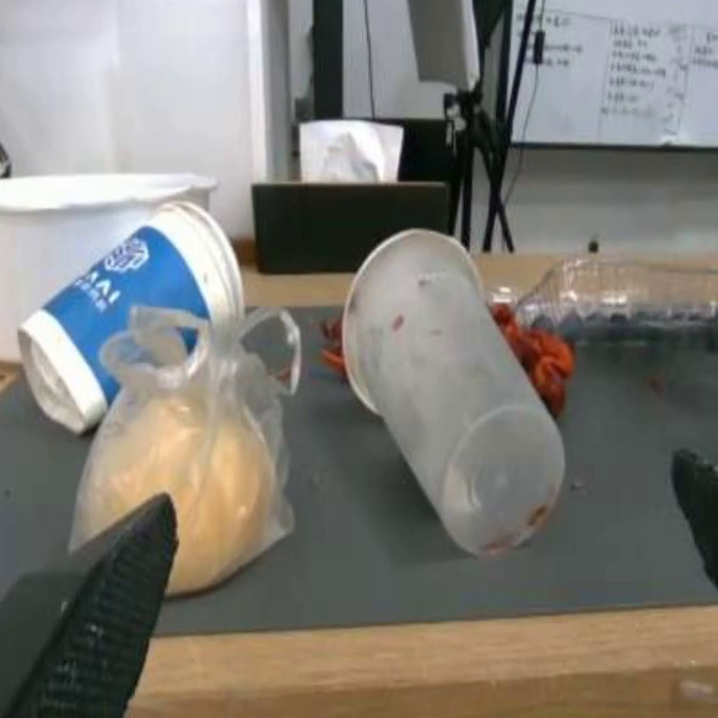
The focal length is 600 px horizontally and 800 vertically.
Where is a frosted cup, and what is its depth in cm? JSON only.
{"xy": [457, 388], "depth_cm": 25.4}
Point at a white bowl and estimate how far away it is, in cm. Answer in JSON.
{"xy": [26, 249], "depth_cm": 39.7}
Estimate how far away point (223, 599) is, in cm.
23.8
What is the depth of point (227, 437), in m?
0.238
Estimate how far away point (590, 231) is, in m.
2.825
